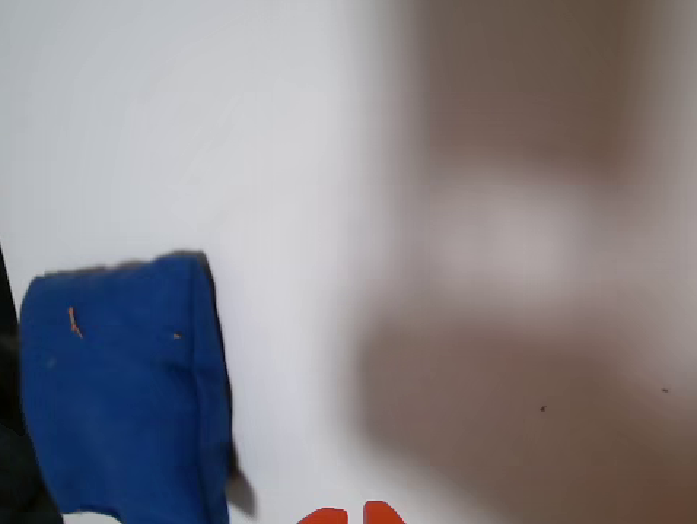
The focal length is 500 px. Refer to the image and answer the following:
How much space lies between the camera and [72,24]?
0.435ft

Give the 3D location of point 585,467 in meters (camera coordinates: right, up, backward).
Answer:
(0.046, -0.040, -0.101)

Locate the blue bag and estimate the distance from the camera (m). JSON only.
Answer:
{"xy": [126, 394], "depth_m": 0.147}

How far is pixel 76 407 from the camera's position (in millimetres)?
159

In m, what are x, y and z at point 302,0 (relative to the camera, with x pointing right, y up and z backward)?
(-0.009, 0.050, -0.098)

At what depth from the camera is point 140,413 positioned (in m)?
0.146

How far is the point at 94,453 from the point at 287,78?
13.5cm

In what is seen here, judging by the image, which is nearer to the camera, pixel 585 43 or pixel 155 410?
pixel 585 43

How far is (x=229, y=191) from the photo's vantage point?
12.3 centimetres

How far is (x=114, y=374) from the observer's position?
5.78 inches

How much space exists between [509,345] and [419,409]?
0.093 ft

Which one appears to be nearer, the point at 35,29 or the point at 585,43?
the point at 585,43

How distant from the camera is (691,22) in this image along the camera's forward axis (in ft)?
0.231

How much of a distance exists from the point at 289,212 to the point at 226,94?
3.0 cm

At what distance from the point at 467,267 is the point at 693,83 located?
0.045m

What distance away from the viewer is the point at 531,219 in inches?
3.53

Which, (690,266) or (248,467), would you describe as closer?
(690,266)

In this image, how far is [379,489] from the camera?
132 mm
